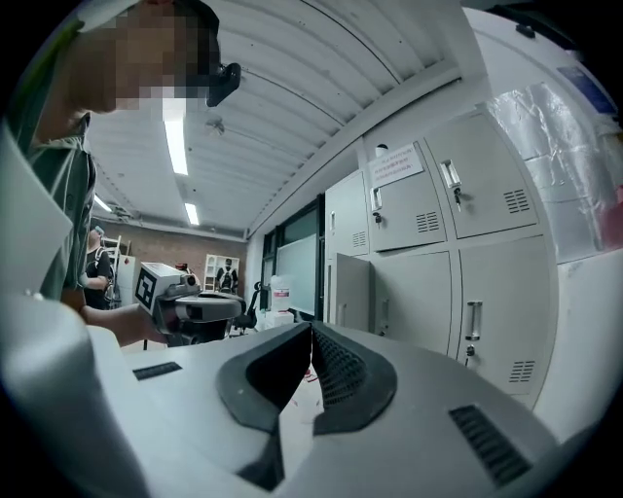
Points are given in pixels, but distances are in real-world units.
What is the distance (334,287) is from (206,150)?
2.33 metres

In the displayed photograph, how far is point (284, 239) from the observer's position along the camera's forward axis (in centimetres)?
336.9

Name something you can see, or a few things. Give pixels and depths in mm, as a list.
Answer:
- open door (349, 289): 431 mm

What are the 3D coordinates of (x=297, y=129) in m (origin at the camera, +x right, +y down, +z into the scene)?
(-0.173, -1.359, 1.381)

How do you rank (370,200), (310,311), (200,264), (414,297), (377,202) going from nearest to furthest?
(414,297) → (377,202) → (370,200) → (310,311) → (200,264)

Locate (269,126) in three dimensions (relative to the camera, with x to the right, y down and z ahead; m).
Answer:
(-0.483, -1.372, 1.315)

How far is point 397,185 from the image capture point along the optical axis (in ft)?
1.60

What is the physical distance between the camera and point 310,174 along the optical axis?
73.08 inches

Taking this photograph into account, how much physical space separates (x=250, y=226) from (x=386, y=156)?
172.08 inches

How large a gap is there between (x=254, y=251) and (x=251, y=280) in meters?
0.81

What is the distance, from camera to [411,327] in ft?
1.28

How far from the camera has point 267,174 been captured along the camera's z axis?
213.7 cm

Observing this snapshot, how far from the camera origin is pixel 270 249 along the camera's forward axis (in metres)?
3.86

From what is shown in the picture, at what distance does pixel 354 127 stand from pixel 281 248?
102.39 inches

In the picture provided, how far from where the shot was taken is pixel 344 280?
411mm

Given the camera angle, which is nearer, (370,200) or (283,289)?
(370,200)

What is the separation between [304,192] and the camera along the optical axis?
84.94 inches

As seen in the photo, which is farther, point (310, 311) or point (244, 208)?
point (244, 208)
